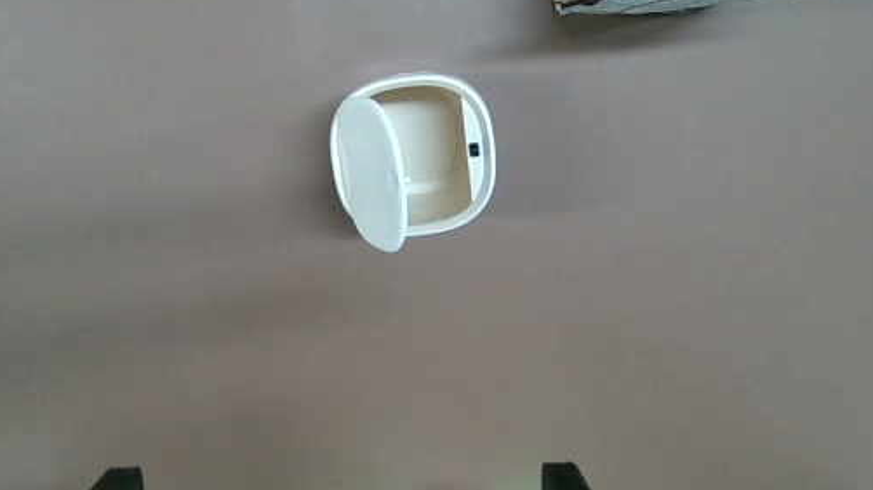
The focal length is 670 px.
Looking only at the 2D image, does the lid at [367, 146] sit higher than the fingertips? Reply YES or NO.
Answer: YES
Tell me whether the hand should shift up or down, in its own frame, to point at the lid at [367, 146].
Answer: up
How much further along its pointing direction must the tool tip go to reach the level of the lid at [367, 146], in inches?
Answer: 15.6
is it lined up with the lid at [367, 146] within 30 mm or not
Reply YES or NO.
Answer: NO
